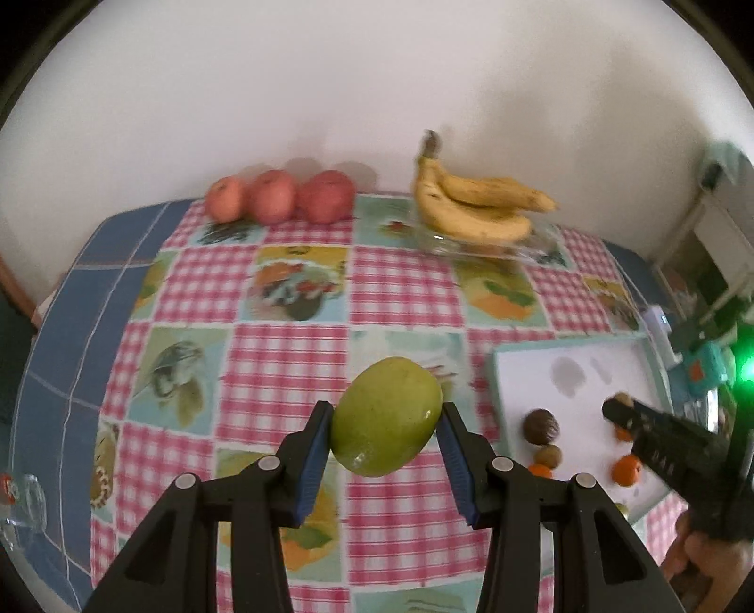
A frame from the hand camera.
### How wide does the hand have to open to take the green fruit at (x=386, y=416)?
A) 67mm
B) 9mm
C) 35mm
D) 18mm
C)

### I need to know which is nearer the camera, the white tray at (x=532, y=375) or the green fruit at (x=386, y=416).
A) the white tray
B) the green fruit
B)

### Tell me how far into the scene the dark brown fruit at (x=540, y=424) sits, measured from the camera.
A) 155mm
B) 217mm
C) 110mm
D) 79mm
B)

